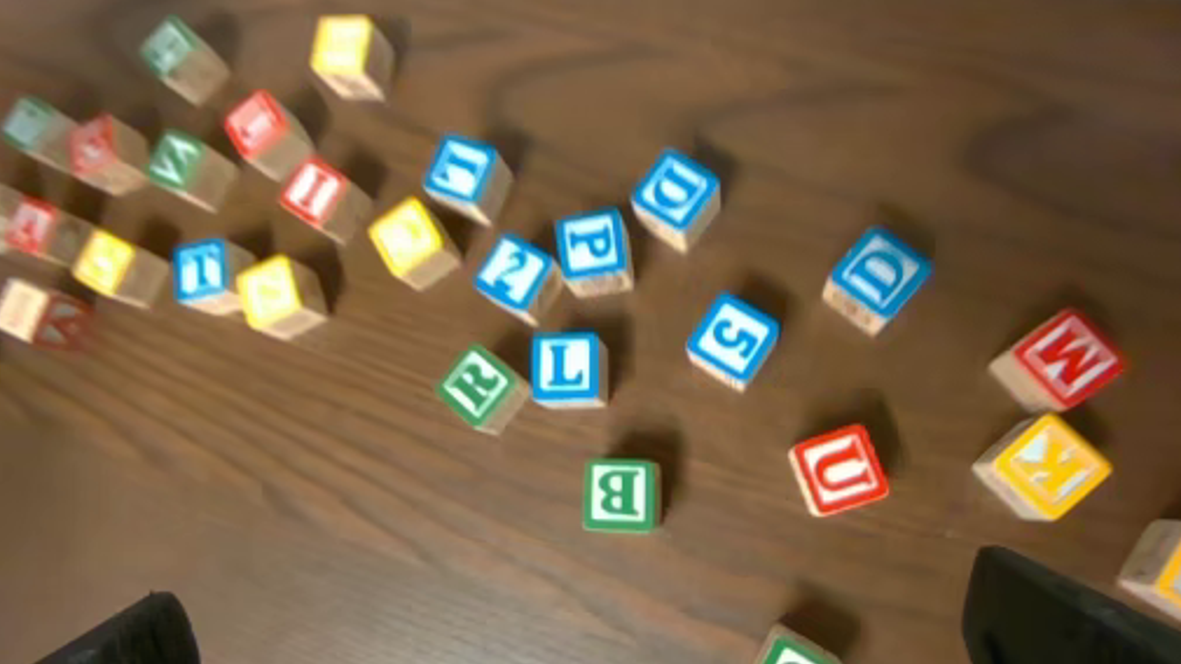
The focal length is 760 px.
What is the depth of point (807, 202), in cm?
36.0
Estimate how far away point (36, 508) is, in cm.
43.2
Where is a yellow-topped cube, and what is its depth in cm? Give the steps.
Position in the image: (408, 234)
Opposite edges: (391, 212), (435, 279)
Size in the image = sqrt((435 - 391)^2 + (279 - 212)^2) = 80 px
Physical size ≈ 3.9 cm
Depth = focal length * physical size / size in the image = 760 * 3.9 / 80 = 37.0 cm
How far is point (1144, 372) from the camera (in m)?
0.314
